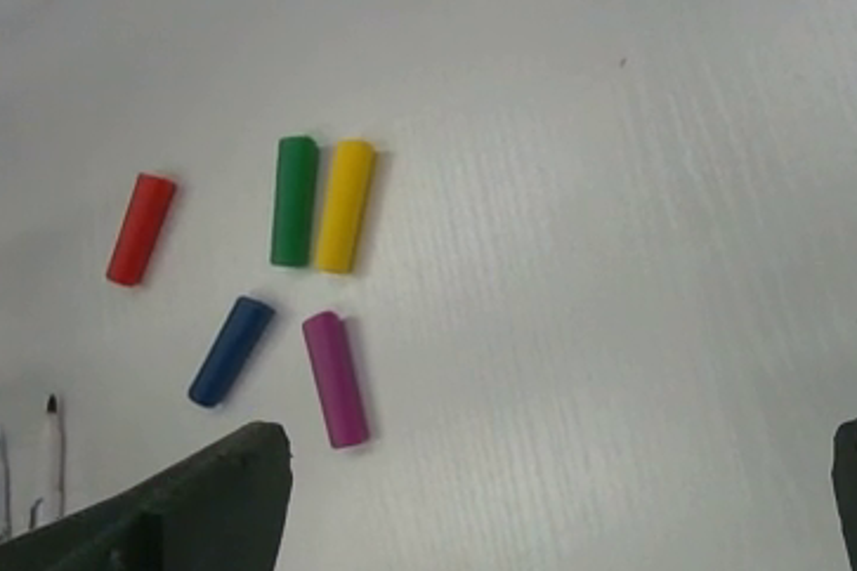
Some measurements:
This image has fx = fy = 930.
**Question:** Imagine a barrier running down the left edge of the frame. Which would be nearer to it sideways, the green cap at pixel <293, 201> or the red cap at pixel <140, 230>?
**Answer:** The red cap.

**Question:** From the camera's view, which of the two is not the leftmost: the green cap at pixel <293, 201> or the red cap at pixel <140, 230>?
**Answer:** The green cap.

**Question:** From the camera's perspective, if the gripper moves sideways to knock the purple cap at pixel <336, 378> aside, is the gripper side farthest from the purple cap at pixel <336, 378> its right or left?
**Answer:** Right.

